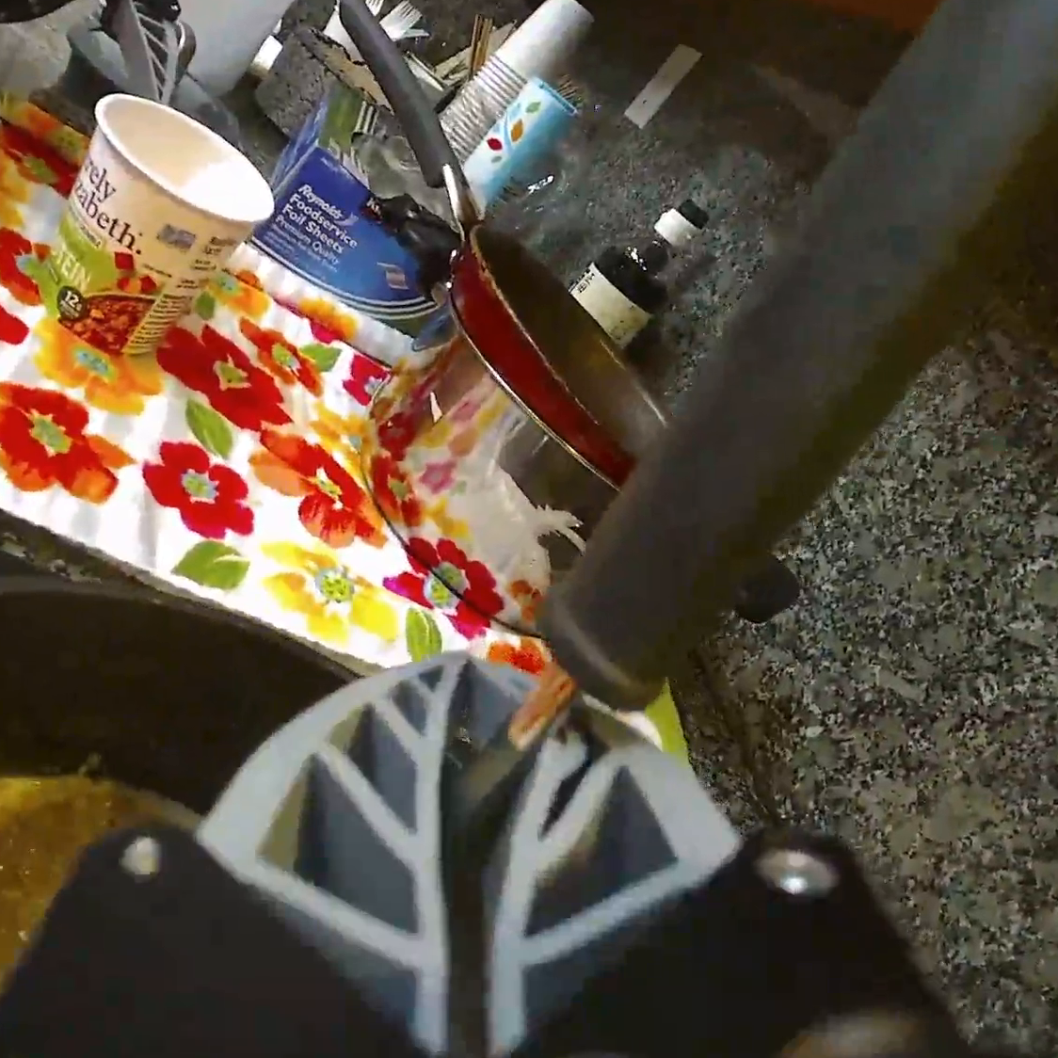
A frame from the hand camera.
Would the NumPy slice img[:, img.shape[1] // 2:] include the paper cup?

no

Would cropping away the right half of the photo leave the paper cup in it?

yes

